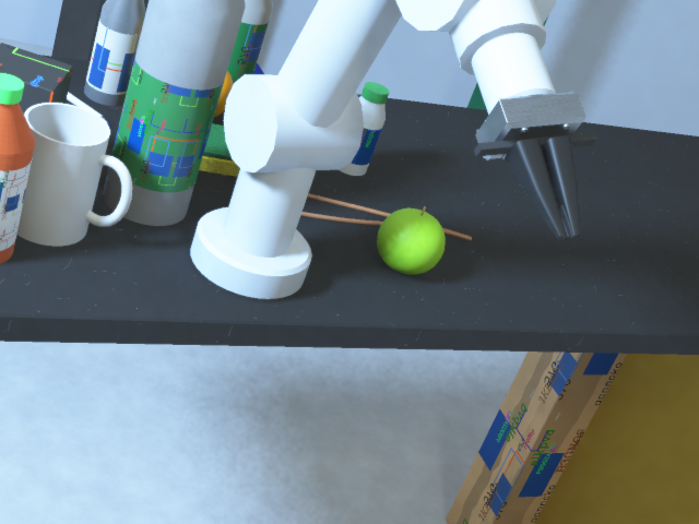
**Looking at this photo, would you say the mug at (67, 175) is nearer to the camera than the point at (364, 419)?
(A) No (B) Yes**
B

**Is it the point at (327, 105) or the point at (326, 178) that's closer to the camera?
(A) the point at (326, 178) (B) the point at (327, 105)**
B

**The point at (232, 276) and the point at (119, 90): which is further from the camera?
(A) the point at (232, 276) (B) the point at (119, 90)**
B

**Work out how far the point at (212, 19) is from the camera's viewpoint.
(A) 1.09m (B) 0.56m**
A

